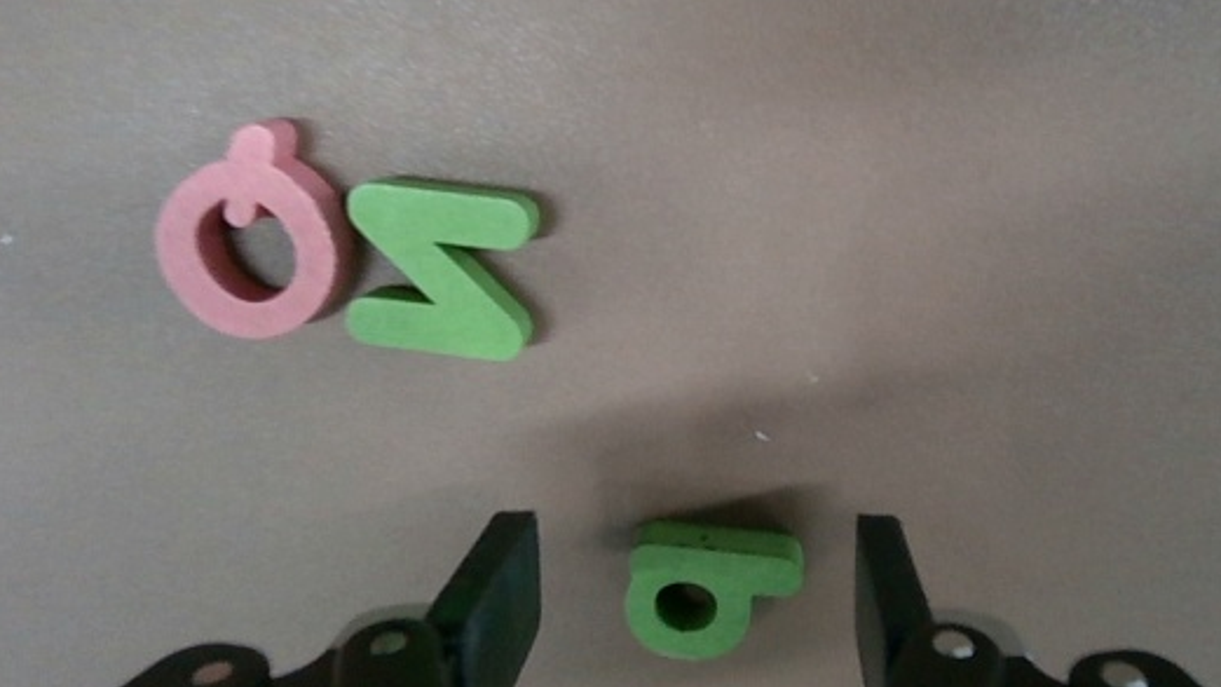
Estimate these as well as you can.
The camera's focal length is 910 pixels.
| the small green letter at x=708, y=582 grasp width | 2.9 centimetres. |
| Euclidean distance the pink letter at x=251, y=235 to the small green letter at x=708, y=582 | 10.6 centimetres. |
